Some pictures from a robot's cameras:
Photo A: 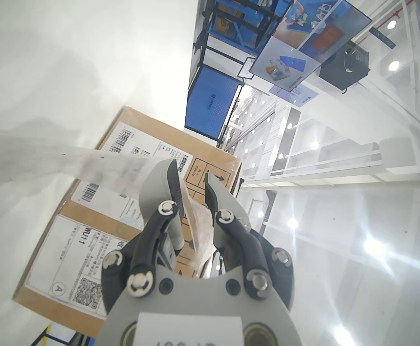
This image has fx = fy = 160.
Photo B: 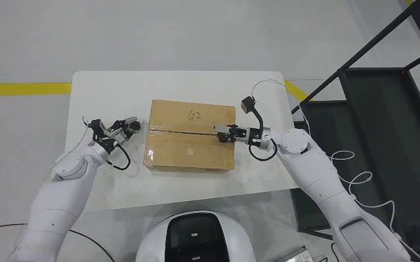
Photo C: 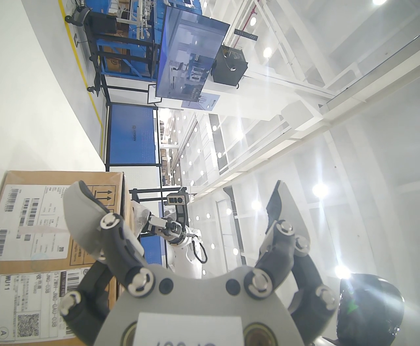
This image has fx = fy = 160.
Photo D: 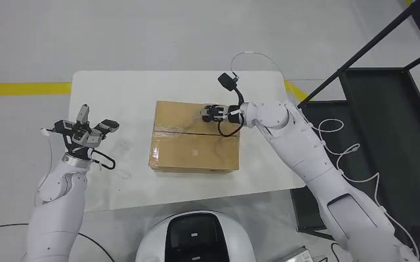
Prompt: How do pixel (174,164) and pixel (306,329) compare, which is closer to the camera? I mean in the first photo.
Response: pixel (174,164)

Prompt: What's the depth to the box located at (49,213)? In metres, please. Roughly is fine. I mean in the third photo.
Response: 0.2 m

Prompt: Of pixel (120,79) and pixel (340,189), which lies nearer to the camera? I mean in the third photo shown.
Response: pixel (120,79)

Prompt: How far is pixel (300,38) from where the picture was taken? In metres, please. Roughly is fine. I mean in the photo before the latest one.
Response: 3.6 m

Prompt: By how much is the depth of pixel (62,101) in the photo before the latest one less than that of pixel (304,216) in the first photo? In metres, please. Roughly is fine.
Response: 4.0 m

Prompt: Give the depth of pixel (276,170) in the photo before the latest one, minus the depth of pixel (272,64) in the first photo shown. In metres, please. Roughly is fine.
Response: 2.4 m

